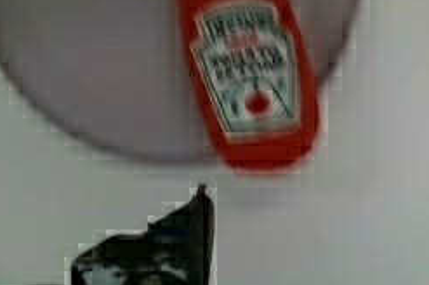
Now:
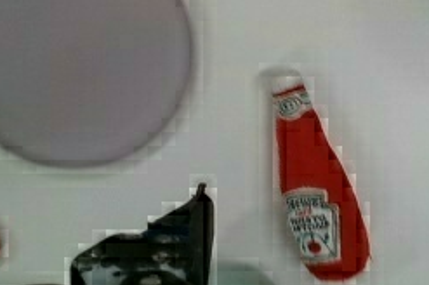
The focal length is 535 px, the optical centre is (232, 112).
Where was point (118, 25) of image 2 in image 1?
out of view
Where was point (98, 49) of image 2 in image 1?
out of view
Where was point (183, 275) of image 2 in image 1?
on the gripper
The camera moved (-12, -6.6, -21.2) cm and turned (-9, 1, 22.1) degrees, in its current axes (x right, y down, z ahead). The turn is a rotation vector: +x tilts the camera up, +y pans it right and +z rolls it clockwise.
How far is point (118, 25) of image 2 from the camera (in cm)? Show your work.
Match in image 1: out of view, so can't triangulate
Estimated depth ≈ 52.0 cm
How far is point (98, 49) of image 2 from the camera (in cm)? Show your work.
Match in image 1: out of view, so can't triangulate
Estimated depth ≈ 51.8 cm
